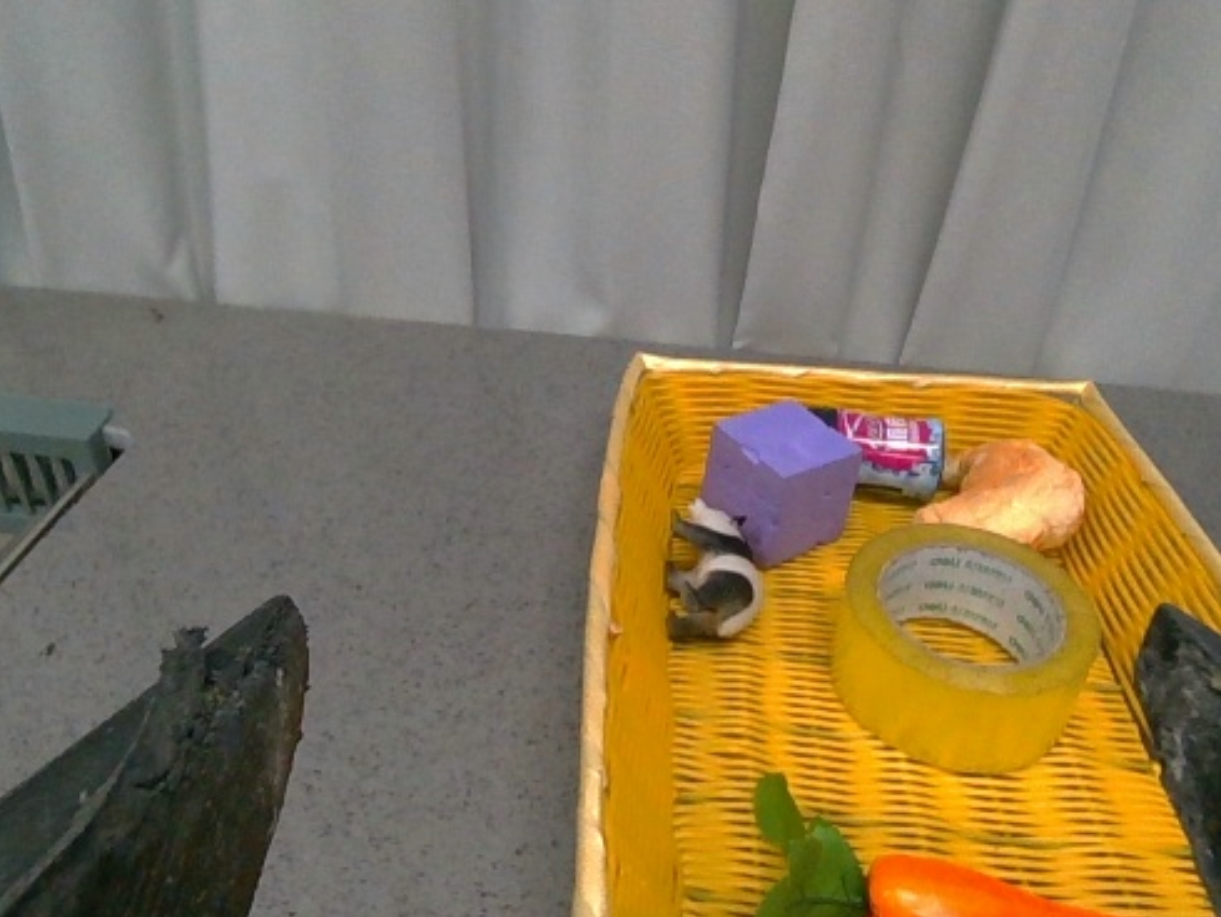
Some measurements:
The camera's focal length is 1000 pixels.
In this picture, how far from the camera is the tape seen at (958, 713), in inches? 16.1 inches
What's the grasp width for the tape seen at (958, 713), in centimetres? 10.1 centimetres
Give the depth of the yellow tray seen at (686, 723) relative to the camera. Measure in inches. 17.2 inches
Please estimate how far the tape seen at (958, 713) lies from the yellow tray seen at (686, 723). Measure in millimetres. 115 millimetres
